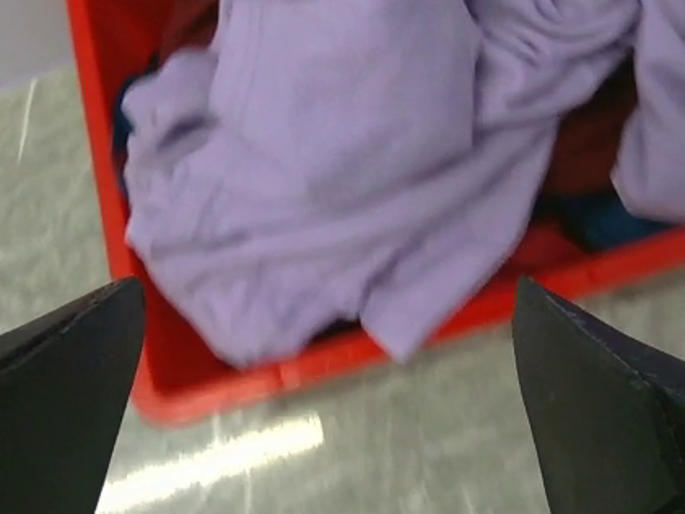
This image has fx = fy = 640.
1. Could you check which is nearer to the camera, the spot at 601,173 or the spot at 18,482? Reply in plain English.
The spot at 18,482 is closer to the camera.
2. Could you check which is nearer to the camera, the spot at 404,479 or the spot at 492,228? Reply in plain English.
The spot at 492,228 is closer to the camera.
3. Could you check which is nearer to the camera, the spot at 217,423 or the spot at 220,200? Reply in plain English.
The spot at 220,200 is closer to the camera.
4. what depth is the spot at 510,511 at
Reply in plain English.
About 33.6 centimeters.
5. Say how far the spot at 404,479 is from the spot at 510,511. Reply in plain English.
5.6 centimeters
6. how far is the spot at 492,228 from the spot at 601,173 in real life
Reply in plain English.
~5.7 centimeters
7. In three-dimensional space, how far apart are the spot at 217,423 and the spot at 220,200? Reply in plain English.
14.7 centimeters or so.
